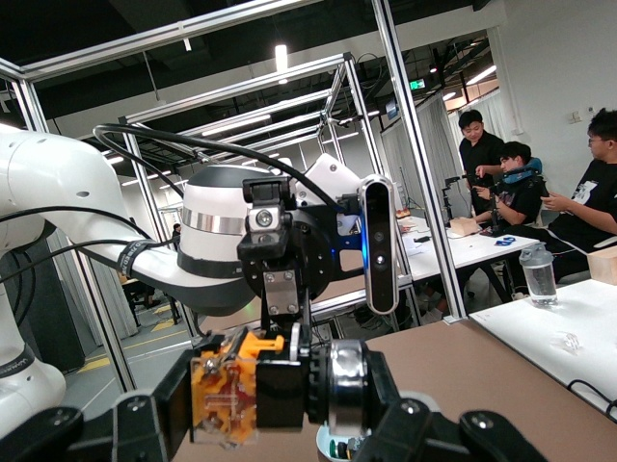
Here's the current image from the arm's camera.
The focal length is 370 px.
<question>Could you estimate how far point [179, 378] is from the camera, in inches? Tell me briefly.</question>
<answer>From the viewpoint of this photo, point [179, 378] is 5.0 in away.</answer>
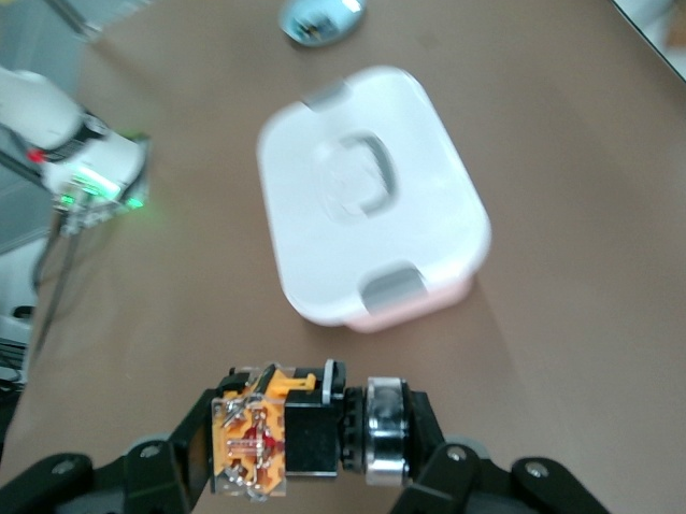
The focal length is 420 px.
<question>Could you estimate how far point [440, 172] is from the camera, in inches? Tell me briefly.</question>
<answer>From the viewpoint of this photo, point [440, 172] is 18.5 in away.</answer>
